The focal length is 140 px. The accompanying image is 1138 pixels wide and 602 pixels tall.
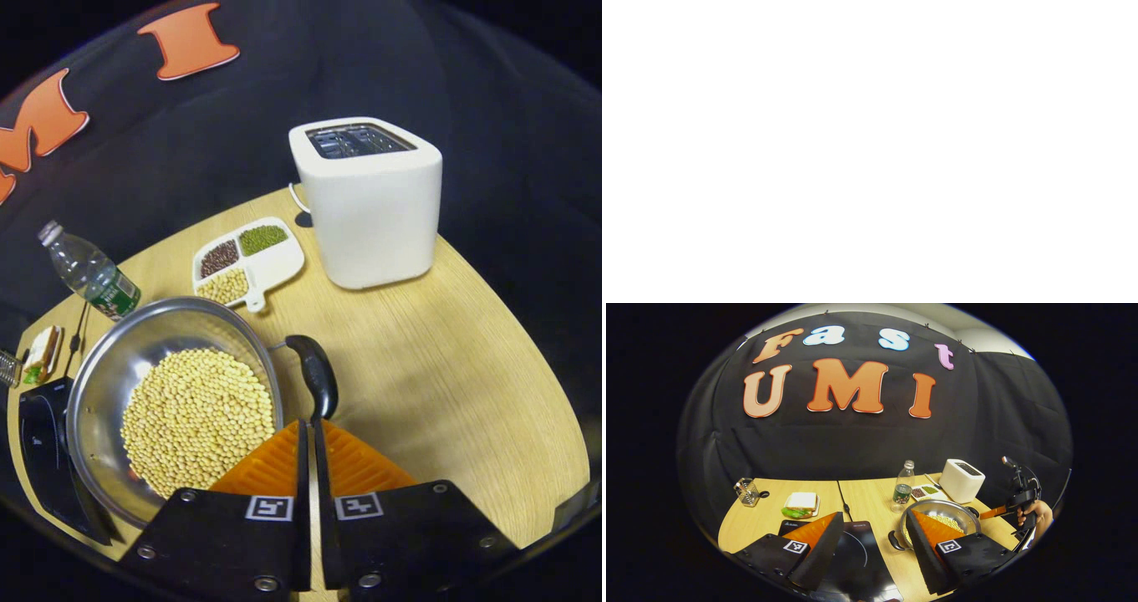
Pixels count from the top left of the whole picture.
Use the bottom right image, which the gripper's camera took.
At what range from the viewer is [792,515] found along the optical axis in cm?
34.7

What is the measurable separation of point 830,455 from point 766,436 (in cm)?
38.3

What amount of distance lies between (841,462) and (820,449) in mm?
128

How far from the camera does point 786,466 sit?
0.635 meters

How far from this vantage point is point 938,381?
57.1cm

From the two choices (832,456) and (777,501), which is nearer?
(777,501)

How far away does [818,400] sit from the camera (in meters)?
0.532

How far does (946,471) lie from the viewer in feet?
1.906

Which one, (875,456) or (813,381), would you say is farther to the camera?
(875,456)

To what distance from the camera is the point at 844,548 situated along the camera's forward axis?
9.92 inches

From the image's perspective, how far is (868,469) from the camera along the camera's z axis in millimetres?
723

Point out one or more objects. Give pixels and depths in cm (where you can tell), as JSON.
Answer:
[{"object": "pot", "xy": [938, 507], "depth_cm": 39.8}, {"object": "cable", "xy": [845, 504]}, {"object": "sandwich plate", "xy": [800, 503], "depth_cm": 39.7}, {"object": "cooktop", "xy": [855, 561]}, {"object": "wire basket", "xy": [747, 491]}]

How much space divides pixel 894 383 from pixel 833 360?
1.059 ft

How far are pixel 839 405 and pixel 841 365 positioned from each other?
23.3 cm

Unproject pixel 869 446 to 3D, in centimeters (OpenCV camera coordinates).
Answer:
(-0.9, -4.3, 67.5)

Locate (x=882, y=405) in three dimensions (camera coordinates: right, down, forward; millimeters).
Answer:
(49, -261, 596)

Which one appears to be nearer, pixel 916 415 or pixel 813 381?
pixel 813 381

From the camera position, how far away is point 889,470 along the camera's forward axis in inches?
29.26
